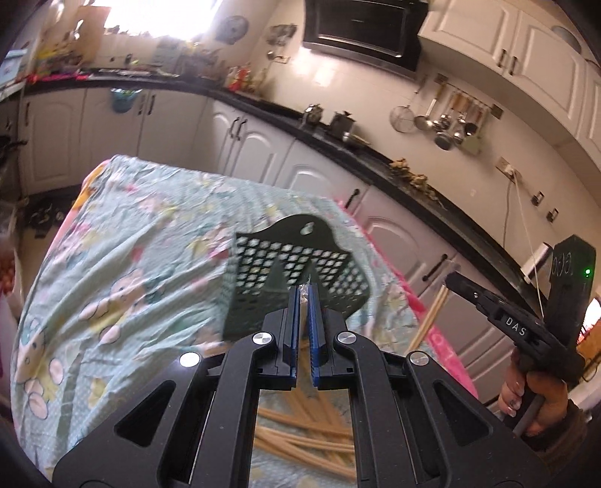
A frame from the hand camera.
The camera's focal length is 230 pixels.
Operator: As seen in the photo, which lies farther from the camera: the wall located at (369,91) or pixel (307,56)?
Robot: pixel (307,56)
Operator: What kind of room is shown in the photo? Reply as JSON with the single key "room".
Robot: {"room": "kitchen"}
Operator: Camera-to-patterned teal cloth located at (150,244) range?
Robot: 32.3 centimetres
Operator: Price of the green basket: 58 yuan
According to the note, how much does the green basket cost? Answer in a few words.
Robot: 58 yuan
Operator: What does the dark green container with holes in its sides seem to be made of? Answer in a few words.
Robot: Plastic
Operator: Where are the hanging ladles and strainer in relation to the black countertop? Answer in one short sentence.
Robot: They hang on the wall above the black countertop.
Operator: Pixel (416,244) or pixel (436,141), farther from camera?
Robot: pixel (436,141)
